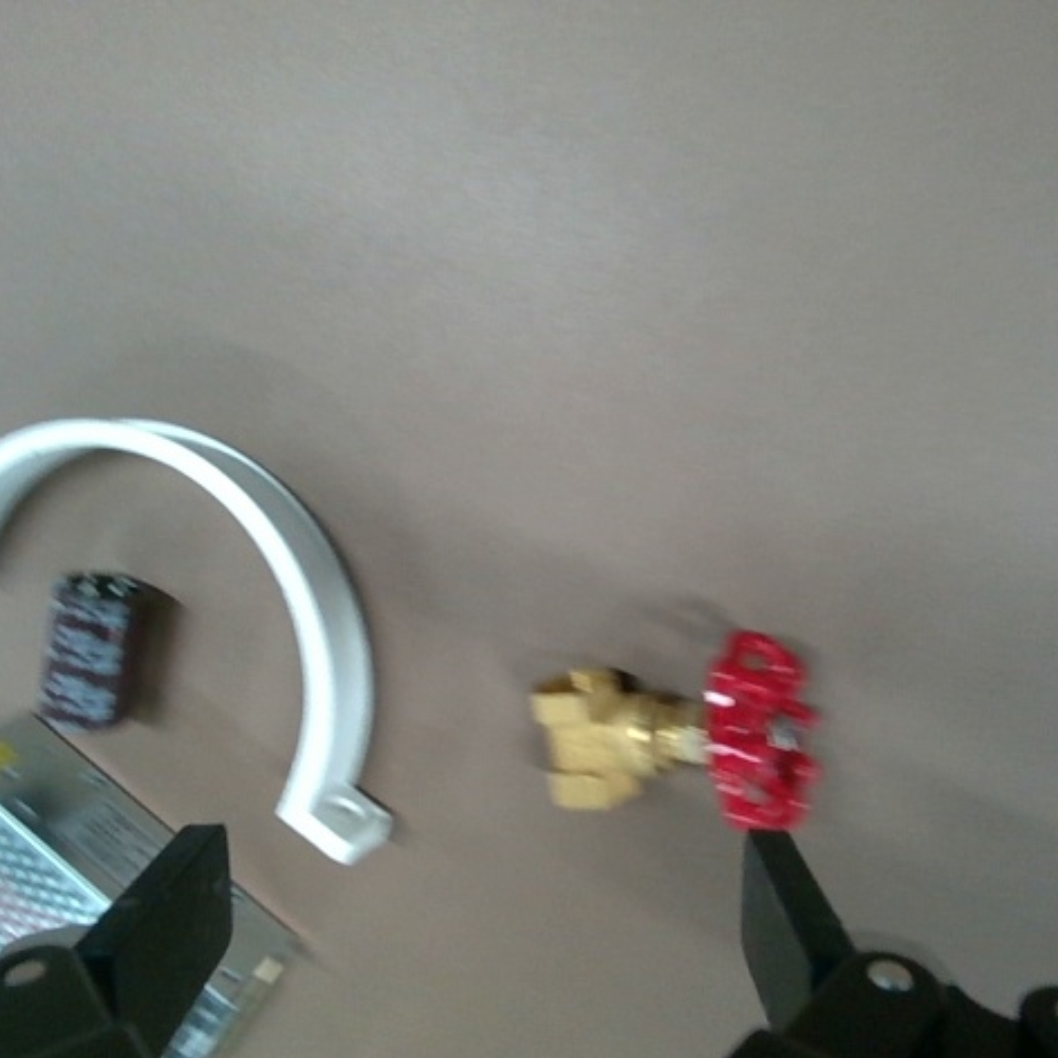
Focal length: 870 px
Prompt: Suppose this picture is shown in an ordinary, unmirrored preview. Does the white bracket appear on the right or left side of the dark cylindrical capacitor?
Response: right

Prompt: For someone behind the camera facing the same way, is the dark cylindrical capacitor on their left-hand side?
Response: yes

Prompt: If the white bracket were knocked straight sideways toward the farther of the photo's left and right edges, which edge would it head for, right or left?
Response: right

